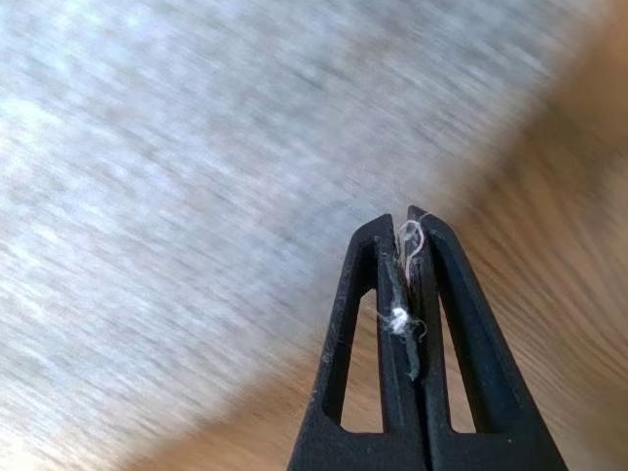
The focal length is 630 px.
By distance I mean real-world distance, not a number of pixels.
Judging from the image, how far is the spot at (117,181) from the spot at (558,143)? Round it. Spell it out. Fourteen centimetres
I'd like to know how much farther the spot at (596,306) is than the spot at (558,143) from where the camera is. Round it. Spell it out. Six centimetres
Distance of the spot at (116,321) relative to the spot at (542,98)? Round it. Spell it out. Fifteen centimetres
